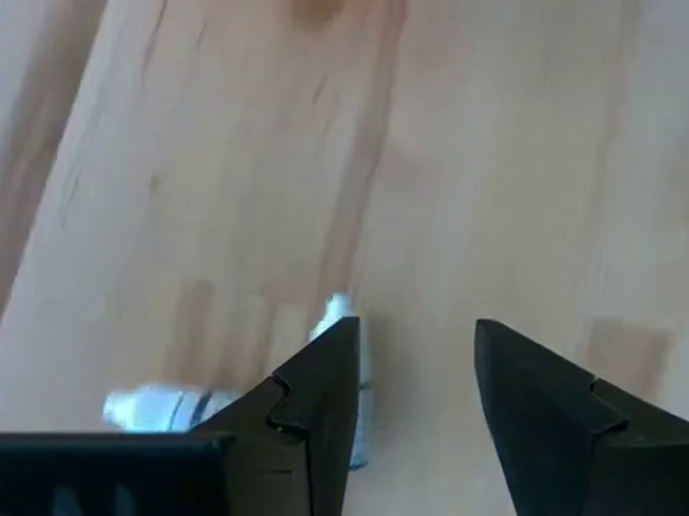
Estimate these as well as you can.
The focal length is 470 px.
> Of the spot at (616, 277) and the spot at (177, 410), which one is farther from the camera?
spot at (616, 277)
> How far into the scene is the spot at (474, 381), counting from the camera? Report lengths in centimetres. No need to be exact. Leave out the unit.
15
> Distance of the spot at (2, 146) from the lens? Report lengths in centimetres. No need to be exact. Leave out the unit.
15
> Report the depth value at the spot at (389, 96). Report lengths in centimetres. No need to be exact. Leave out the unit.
16
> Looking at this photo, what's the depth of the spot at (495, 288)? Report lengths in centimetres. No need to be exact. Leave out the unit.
15
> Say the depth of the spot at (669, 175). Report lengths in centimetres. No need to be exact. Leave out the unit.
16
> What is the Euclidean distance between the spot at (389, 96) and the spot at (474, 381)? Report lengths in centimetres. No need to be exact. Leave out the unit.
10
